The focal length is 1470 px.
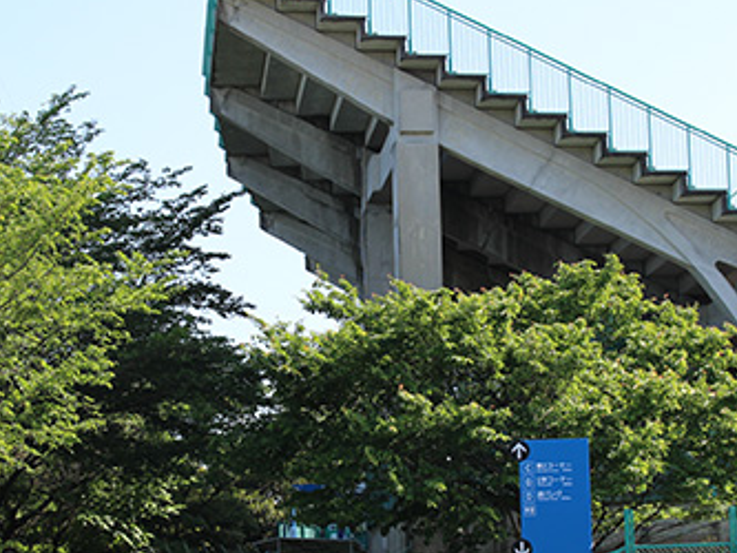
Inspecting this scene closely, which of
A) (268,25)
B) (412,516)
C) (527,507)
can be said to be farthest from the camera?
(268,25)

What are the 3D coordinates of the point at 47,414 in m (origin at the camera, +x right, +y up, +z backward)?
(-5.86, -2.52, -26.73)

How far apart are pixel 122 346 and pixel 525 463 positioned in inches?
705

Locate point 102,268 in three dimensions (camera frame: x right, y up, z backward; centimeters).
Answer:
(-526, 15, -2911)

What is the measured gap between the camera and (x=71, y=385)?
1237 inches

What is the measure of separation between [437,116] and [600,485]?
11751 mm

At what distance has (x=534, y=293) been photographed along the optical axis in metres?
29.4

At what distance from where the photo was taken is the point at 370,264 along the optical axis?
4109 centimetres

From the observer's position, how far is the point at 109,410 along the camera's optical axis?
3514 cm

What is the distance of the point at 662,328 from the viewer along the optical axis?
95.2 feet

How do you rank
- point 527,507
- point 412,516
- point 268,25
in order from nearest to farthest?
point 527,507 → point 412,516 → point 268,25

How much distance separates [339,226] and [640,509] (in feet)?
68.1

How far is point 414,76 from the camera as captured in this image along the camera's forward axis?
111 feet

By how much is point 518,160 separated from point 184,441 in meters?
10.2

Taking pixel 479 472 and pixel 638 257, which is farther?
pixel 638 257

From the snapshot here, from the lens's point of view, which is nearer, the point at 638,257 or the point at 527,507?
the point at 527,507

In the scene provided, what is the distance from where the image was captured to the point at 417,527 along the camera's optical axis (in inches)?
1096

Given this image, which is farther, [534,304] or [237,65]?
[237,65]

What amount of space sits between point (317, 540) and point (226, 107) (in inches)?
461

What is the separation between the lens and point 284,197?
152 ft

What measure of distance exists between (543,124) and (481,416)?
36.0 feet

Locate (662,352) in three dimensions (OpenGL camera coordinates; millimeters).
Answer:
(5715, -1484, -28573)

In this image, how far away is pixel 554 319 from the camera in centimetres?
2874
